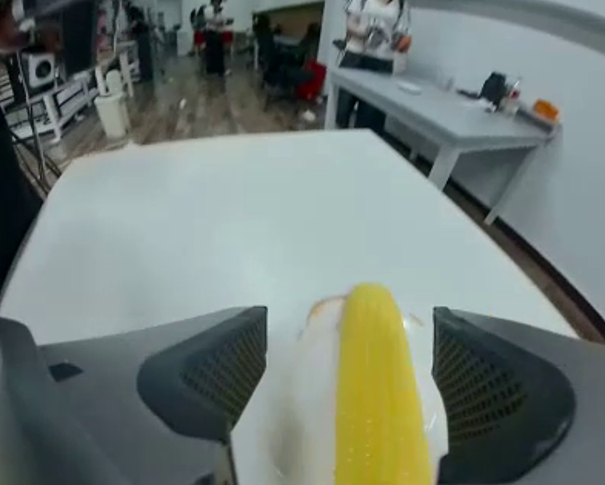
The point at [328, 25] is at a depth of 217.4 cm.
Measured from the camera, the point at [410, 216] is 30.4 cm away.
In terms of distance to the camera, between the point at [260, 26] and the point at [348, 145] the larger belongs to the point at [260, 26].
